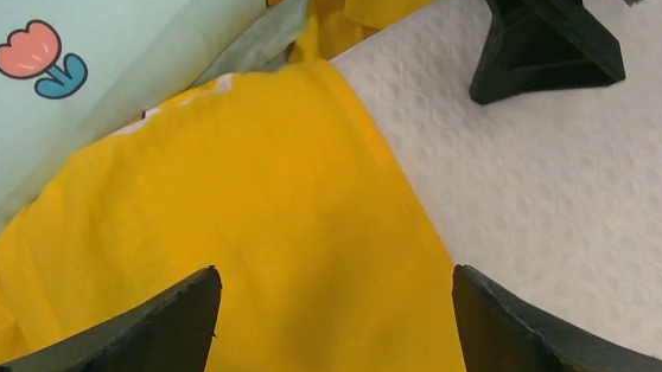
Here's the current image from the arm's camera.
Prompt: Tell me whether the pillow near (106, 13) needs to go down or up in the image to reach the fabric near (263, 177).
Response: Down

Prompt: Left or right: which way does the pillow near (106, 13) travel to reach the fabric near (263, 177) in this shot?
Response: Right

